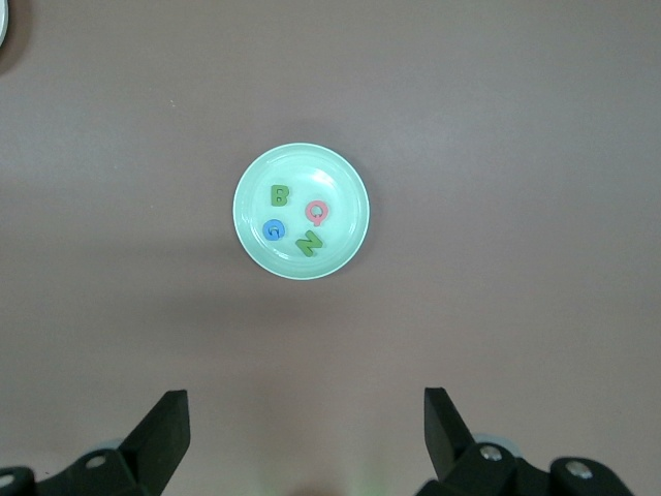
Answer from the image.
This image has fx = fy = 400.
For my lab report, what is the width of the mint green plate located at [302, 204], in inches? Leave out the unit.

7.8

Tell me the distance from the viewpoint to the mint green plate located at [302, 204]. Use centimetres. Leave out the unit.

60.1

